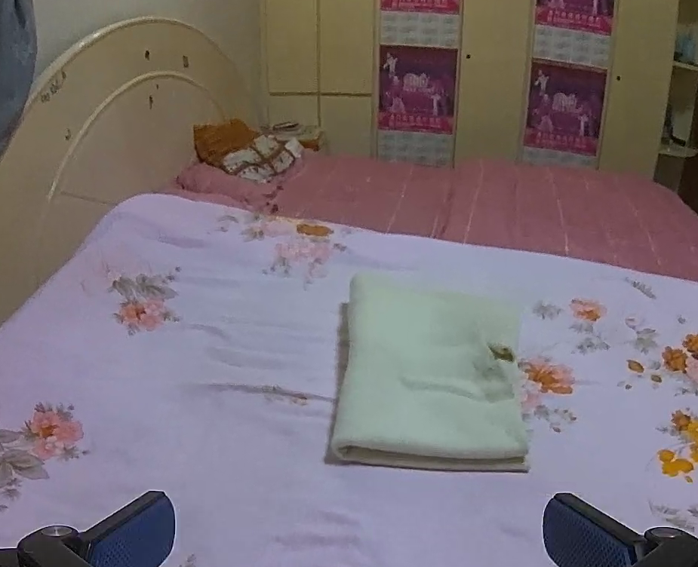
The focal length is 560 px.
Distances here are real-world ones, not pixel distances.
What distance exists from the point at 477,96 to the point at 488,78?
112 millimetres

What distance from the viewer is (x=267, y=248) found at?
85.7 cm

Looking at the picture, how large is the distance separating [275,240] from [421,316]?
317 millimetres

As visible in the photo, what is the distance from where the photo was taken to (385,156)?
2.997 metres

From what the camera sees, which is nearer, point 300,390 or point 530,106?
point 300,390

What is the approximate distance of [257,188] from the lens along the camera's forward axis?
206.0 centimetres

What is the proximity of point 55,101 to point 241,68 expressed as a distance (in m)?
1.445

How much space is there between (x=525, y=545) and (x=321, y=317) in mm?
392

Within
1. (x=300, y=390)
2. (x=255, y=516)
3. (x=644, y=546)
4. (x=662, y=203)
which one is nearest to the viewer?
(x=644, y=546)

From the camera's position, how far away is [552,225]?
171.9 cm

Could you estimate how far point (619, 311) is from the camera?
74.8 centimetres

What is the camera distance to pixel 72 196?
1.415 m

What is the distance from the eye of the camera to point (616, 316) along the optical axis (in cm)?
73.7

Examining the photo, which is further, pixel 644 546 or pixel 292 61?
pixel 292 61

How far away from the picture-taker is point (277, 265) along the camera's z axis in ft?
2.683

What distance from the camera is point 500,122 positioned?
2.796m

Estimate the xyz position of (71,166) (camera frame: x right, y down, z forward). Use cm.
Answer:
(-75.6, -34.2, 139.8)

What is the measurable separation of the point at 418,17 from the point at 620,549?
9.560 ft

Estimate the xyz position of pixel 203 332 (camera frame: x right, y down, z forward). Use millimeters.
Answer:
(-179, 58, 678)

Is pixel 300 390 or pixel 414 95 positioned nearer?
pixel 300 390

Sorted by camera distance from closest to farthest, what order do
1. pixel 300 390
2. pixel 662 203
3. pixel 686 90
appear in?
pixel 300 390 < pixel 662 203 < pixel 686 90

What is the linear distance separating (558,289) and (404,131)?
89.36 inches

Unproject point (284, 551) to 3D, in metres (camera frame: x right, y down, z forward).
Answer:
(-0.052, 0.211, 0.410)
